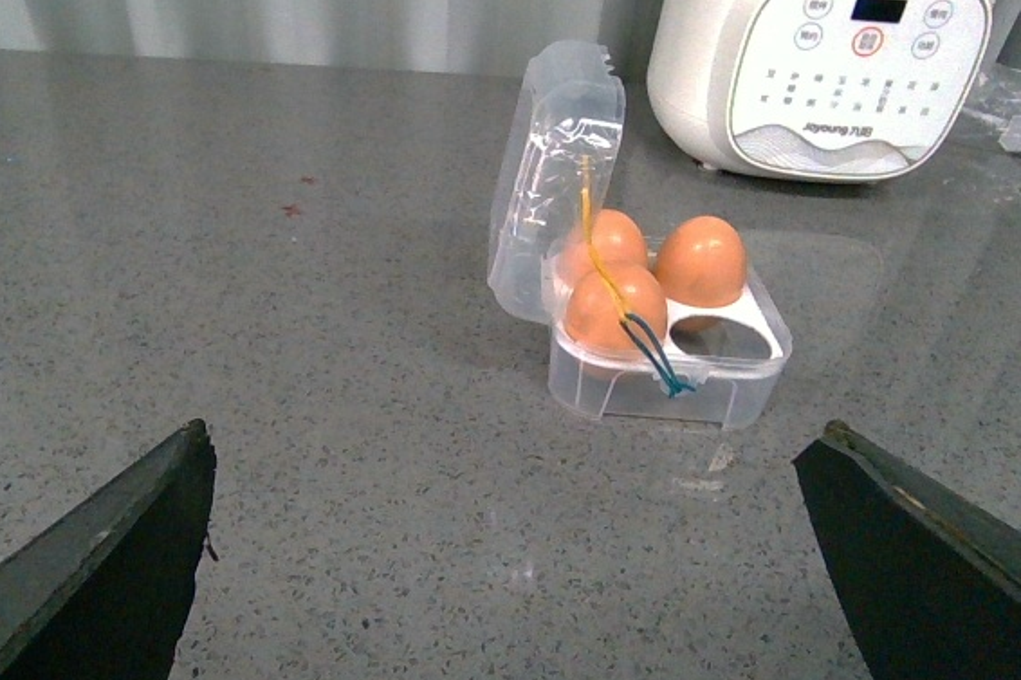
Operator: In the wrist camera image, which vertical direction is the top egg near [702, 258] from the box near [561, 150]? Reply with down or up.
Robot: down
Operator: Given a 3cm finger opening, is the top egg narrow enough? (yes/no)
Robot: no
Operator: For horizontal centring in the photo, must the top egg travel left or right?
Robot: left
